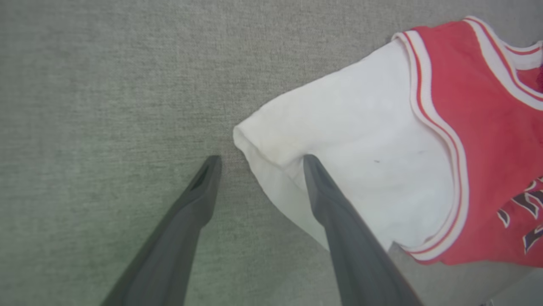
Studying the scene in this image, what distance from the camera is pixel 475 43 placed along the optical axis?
0.155 meters

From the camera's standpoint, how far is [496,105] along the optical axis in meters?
0.151

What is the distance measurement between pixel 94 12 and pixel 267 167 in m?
0.114

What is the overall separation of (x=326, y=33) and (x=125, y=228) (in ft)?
0.498

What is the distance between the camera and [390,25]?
5.61 inches

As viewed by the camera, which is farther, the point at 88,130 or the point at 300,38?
the point at 300,38

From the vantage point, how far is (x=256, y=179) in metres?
0.112

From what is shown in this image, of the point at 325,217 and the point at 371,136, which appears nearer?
the point at 325,217

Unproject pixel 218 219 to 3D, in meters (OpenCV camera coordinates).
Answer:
(-0.026, 0.037, 0.106)

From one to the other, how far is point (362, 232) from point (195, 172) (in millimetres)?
77

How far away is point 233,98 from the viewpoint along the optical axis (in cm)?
11.0

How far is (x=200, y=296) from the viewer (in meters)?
0.104

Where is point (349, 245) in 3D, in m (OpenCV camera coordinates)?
(0.024, 0.030, 0.062)

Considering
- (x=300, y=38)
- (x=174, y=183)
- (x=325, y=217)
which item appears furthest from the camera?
(x=300, y=38)

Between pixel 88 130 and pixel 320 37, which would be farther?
pixel 320 37

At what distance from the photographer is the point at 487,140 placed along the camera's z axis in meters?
0.147

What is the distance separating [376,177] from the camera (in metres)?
0.120

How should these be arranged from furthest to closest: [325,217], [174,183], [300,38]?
1. [300,38]
2. [174,183]
3. [325,217]

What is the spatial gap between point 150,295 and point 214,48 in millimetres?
107

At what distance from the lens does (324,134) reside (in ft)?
0.387

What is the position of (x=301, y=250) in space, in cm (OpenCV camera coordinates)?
(1.8, 6.0, 11.9)

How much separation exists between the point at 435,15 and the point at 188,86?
0.196 m
